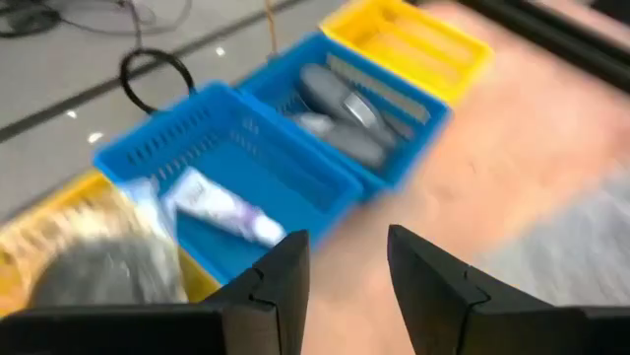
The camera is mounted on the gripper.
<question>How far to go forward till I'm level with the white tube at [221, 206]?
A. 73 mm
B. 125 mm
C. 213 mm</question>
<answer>B</answer>
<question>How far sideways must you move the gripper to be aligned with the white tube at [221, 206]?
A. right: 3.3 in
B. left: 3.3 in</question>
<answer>B</answer>
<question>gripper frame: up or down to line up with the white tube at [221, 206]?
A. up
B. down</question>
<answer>B</answer>
